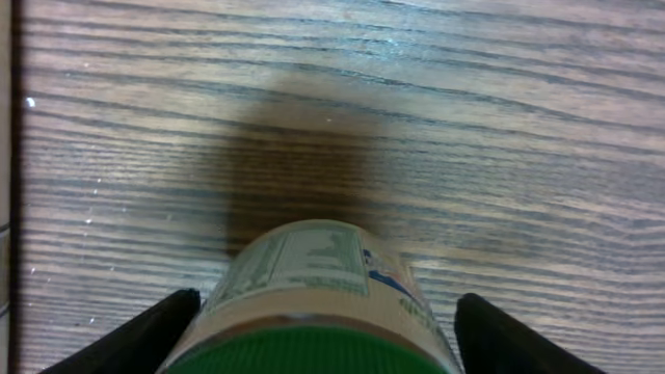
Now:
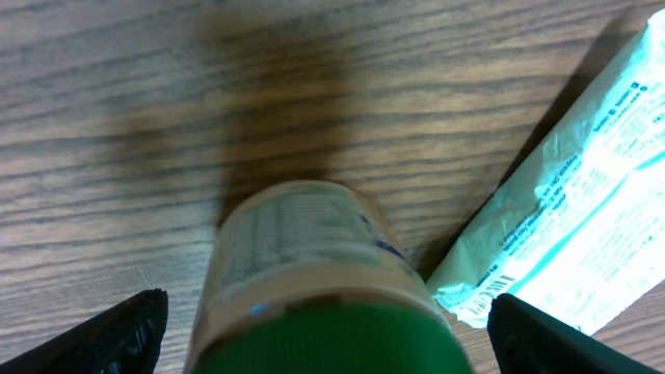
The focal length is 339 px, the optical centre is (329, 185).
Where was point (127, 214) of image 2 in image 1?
[630, 94]
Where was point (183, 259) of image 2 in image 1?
[649, 169]
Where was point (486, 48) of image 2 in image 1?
out of view
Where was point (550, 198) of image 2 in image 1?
out of view
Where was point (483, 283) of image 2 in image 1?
out of view
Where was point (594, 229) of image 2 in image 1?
out of view
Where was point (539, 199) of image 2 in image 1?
out of view
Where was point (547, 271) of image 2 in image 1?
out of view
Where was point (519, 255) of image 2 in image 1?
out of view
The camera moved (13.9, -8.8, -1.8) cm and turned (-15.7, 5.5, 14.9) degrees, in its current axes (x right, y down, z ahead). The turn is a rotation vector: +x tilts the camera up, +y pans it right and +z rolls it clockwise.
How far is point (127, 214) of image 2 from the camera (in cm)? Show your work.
Same point in image 1: (630, 94)
Lens distortion: small
Without the rotation = (630, 94) rotated by (15.7, -5.5, -14.9) degrees = (569, -84)
Disparity in x = 569 - 127 = 442 px
Pixels from centre = 569 - 329 = 240 px
Depth = (focal length · move right - pixels from centre · move ahead) / disparity = (339 · 13.9 - 240 · (-1.8)) / 442 = (4712.1 - (-432)) / 442 = 5144.1 / 442 = 11.6 cm
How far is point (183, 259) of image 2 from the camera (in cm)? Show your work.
Same point in image 1: (649, 169)
Lens distortion: small
Without the rotation = (649, 169) rotated by (15.7, -5.5, -14.9) degrees = (589, -1)
Disparity in x = 589 - 183 = 406 px
Pixels from centre = 589 - 329 = 260 px
Depth = (focal length · move right - pixels from centre · move ahead) / disparity = (339 · 13.9 - 260 · (-1.8)) / 406 = (4712.1 - (-468)) / 406 = 5180.1 / 406 = 12.8 cm
